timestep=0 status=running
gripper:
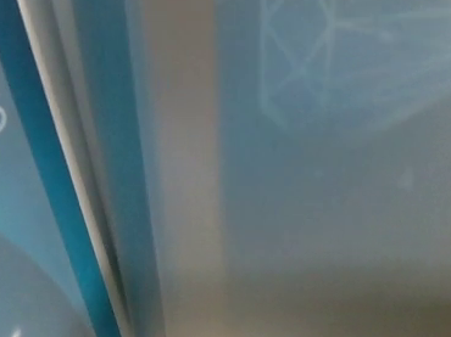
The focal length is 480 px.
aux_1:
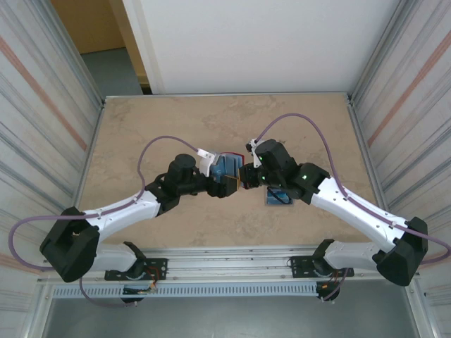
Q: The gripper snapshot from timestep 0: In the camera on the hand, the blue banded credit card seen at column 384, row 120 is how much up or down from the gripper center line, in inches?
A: 1.8 inches up.
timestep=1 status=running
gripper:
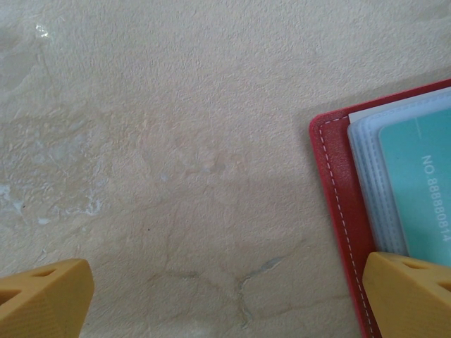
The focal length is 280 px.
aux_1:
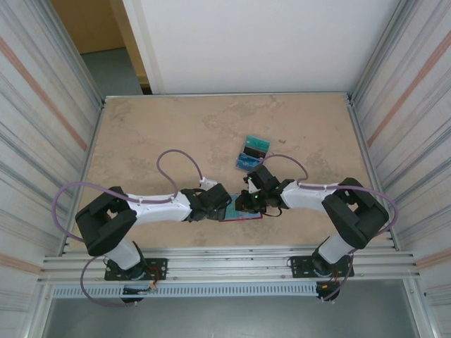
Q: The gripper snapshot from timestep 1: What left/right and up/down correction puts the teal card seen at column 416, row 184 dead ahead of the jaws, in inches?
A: 2.3 inches right, then 1.2 inches up.
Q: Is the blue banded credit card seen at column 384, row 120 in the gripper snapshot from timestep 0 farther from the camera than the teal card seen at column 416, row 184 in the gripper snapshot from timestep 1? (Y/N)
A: N.
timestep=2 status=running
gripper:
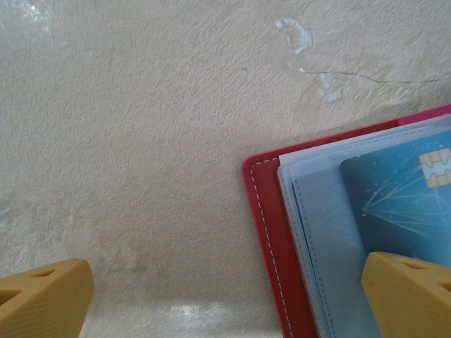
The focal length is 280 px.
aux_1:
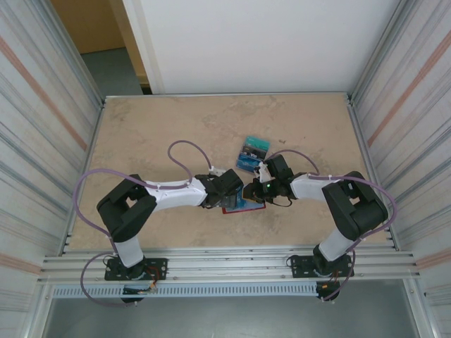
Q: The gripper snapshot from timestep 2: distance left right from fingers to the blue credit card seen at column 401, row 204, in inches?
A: 2.3 inches right.
